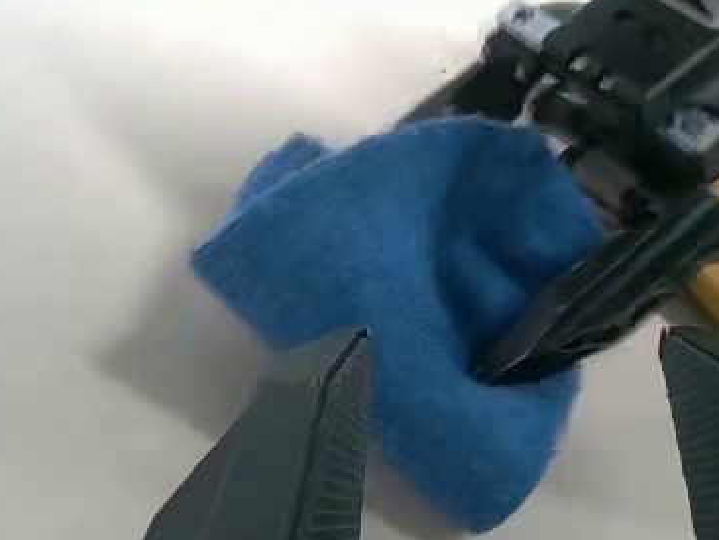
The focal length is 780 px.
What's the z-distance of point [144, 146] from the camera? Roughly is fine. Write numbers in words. Twenty-three centimetres.
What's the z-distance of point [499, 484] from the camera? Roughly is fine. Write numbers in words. Fifteen centimetres.
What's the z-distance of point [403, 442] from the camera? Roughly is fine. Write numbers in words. Fifteen centimetres.
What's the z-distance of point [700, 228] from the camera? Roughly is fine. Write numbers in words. Sixteen centimetres.
